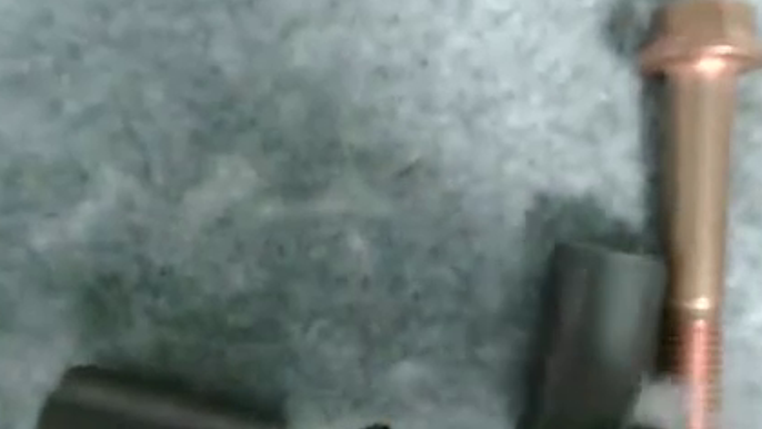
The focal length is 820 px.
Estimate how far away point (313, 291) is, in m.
0.13
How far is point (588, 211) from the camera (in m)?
0.13
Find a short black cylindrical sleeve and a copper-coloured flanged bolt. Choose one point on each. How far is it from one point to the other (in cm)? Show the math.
Short black cylindrical sleeve: at (593, 355), depth ≈ 11.9 cm
Copper-coloured flanged bolt: at (697, 171), depth ≈ 12.3 cm
Difference in the image plane ≈ 3.2 cm
Depth difference = 12.3 − 11.9 = 0.4 cm
Total distance = √(difference in the image plane² + depth difference²) = √(3.2² + 0.4²) = 3.2 cm
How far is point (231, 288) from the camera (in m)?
0.13
